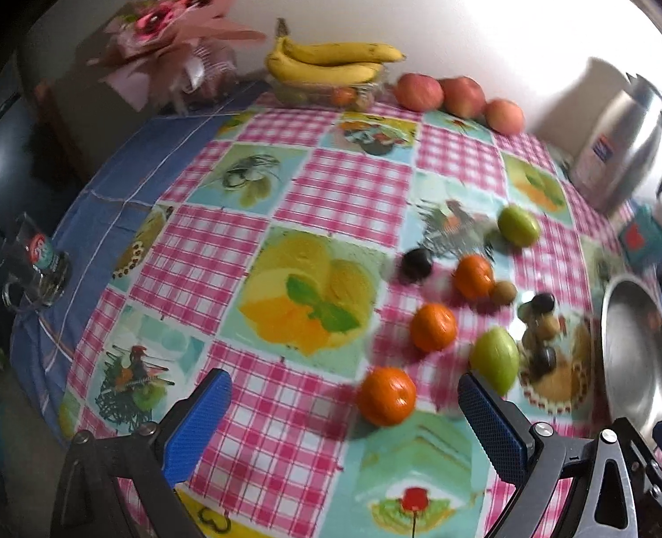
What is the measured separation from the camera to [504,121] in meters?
0.330

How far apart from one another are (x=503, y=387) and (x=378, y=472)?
0.104m

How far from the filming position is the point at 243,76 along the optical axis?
46.3 centimetres

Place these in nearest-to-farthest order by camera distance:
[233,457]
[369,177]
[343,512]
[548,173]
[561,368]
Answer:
[343,512], [233,457], [561,368], [369,177], [548,173]

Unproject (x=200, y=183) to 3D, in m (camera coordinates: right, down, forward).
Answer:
(-0.160, -0.107, 0.296)

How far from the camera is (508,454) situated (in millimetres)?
54

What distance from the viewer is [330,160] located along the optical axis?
30.1 cm

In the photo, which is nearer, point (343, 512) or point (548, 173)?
point (343, 512)

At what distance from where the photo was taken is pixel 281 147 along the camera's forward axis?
318 millimetres

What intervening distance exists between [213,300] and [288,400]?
4.14 inches

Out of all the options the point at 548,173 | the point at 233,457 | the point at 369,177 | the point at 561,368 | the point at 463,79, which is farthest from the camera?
the point at 463,79

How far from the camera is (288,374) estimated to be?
185 mm

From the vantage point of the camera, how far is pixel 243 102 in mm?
411

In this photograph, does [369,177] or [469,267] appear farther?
[369,177]

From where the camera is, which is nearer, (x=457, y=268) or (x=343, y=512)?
(x=343, y=512)

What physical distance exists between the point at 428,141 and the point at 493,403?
340 millimetres

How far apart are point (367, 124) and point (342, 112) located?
5.4 cm

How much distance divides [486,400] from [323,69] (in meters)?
0.431

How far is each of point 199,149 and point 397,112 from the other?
0.307 meters

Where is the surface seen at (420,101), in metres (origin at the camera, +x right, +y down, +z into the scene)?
(0.134, -0.264, 0.348)

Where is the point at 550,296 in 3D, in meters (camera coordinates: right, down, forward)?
(0.195, 0.021, 0.184)

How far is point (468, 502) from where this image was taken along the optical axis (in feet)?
0.395

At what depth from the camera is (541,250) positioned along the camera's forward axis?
0.235 meters
